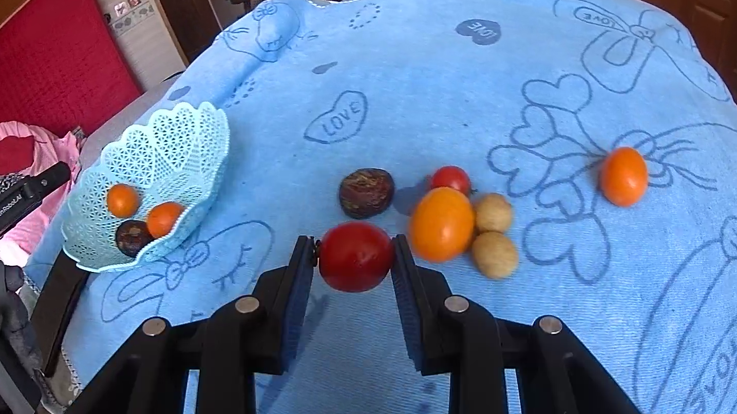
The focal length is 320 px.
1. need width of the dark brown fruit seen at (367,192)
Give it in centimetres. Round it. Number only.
4
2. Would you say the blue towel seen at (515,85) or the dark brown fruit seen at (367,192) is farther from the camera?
blue towel
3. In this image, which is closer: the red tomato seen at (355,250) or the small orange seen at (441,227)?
red tomato
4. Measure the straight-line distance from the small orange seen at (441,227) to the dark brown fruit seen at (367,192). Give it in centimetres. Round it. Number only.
6
